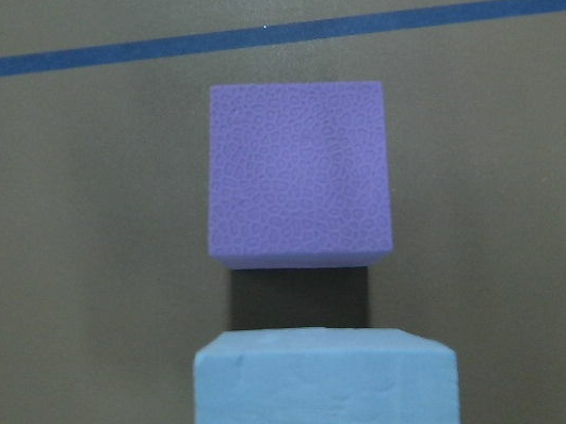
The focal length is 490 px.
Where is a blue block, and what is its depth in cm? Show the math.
Location: (326, 396)
Edges: (194, 397), (458, 397)
Span in the image = 458 - 194 = 264 px
Actual span ≈ 5.8 cm
Depth = focal length × actual span / span in the image = 490 × 5.8 / 264 = 10.8 cm
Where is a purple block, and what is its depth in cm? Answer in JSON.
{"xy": [297, 173], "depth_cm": 16.6}
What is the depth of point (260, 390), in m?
0.11
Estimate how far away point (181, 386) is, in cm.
21.2
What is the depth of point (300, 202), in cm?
16.4
